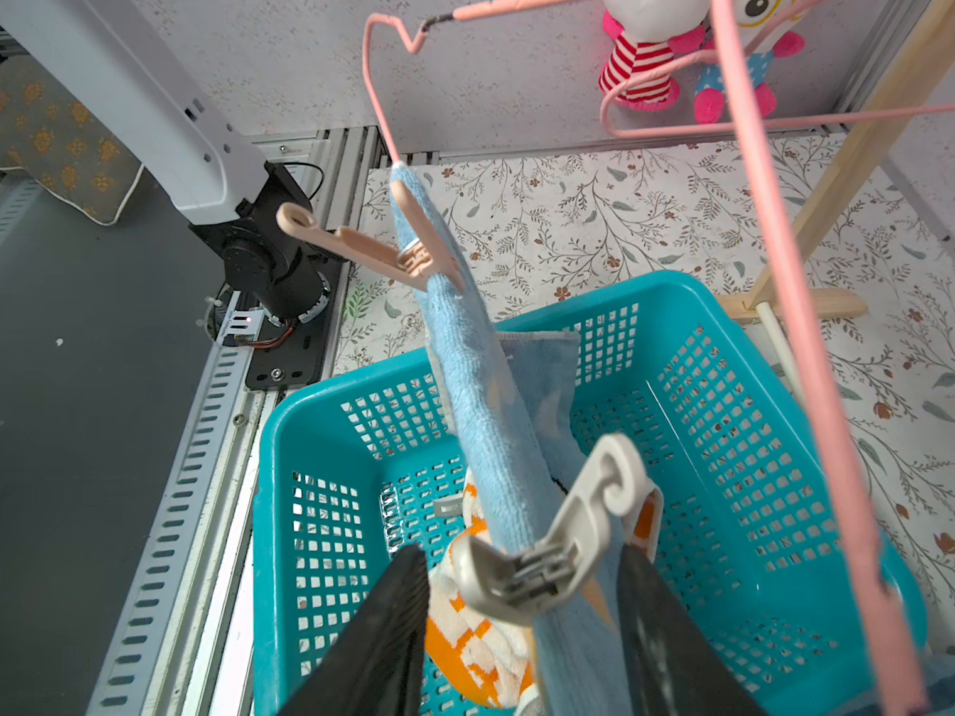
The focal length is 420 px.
In the gripper frame, the vertical correction needed to align with the small pale clothespin at (414, 272) is 32 millimeters up.
The along-axis distance from the fingertips to the small pale clothespin at (414, 272) works out to 98 millimeters.
The left/right displacement of the small pale clothespin at (414, 272) relative to the tool tip is 44 millimeters to the left.
